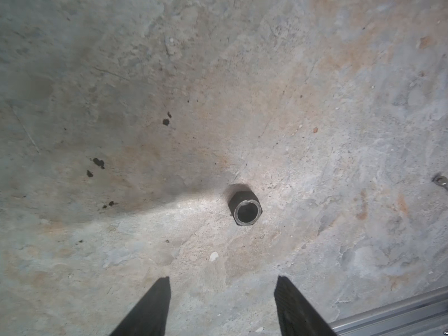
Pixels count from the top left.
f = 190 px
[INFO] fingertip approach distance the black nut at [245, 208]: 47 millimeters.
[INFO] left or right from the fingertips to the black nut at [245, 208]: Right.
